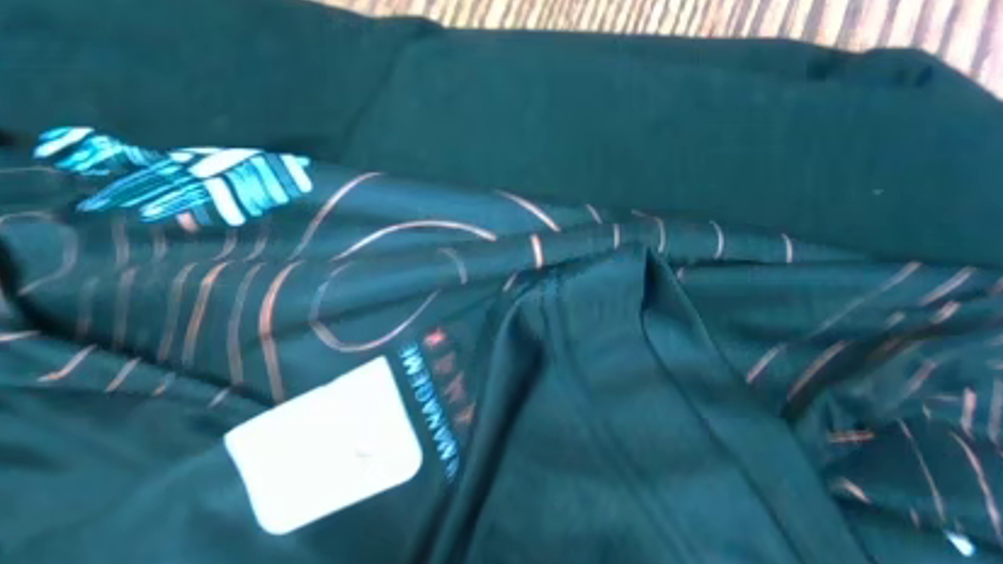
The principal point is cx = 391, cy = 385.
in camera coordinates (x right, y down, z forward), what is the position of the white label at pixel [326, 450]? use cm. (-1.4, 1.4, 16.9)
